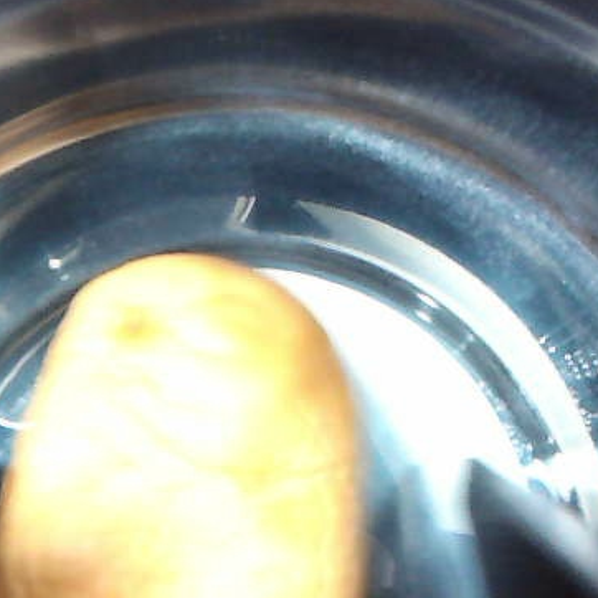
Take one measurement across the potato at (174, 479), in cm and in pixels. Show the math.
Physical size ≈ 4.6 cm
Opposite edges: (7, 479), (357, 479)
Size in the image = 357 - 7 = 350 px
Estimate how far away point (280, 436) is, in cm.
9.3
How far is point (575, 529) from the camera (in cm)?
9.8
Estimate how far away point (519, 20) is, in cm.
10.3
